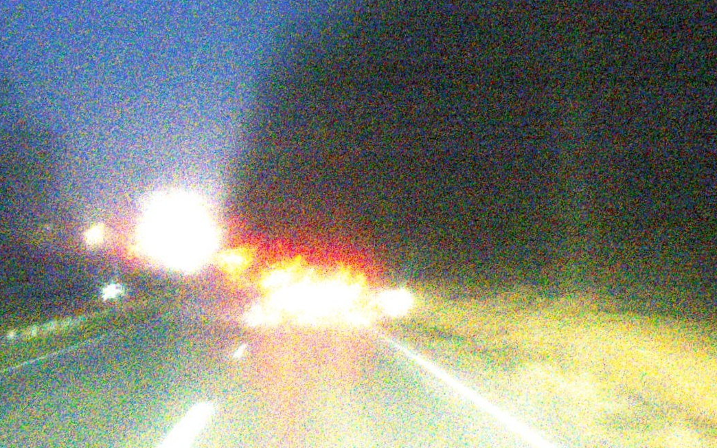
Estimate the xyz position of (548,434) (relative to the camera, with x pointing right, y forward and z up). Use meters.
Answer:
(1.88, 10.91, -1.98)

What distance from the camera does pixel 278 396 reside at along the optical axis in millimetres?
14228

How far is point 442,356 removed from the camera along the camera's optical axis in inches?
807

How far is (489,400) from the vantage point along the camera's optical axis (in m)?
13.8

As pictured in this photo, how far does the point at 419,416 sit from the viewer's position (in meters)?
12.2

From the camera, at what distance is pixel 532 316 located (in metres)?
23.5

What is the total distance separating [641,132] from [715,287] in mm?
6589

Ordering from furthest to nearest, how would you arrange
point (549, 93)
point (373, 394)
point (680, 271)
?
point (549, 93) → point (680, 271) → point (373, 394)

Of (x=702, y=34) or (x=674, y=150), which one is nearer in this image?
(x=702, y=34)

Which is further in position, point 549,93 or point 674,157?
point 549,93

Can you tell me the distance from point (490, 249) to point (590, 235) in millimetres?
19397

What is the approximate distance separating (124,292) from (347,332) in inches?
356

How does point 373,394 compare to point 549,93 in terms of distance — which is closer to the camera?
point 373,394

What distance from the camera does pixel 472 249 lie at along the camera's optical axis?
4385 centimetres

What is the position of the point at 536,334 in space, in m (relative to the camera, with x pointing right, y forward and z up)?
(3.39, 20.99, -2.01)

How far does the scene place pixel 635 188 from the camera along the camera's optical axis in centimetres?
2483

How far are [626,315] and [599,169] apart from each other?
19.1 feet

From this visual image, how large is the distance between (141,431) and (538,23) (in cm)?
1597

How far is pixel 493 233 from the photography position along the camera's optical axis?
4355cm

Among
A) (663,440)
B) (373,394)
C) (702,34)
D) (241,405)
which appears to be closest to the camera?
(663,440)

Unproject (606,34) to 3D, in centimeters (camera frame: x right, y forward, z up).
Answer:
(531, 2394, 385)

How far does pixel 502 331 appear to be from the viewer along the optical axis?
23.0 m

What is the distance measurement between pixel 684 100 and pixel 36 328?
14367 millimetres
